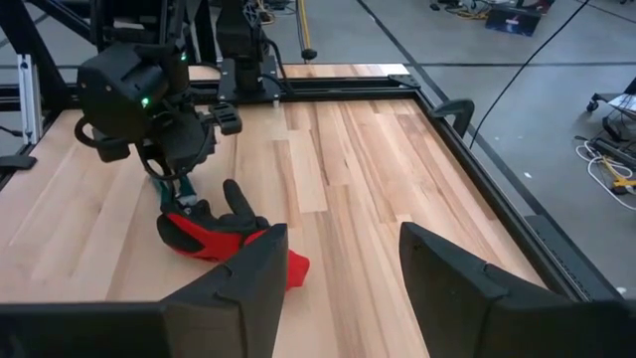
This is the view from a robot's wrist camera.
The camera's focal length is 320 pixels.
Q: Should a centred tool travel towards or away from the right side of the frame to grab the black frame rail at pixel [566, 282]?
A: Towards
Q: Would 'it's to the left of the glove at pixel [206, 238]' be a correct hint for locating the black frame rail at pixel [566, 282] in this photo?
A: No
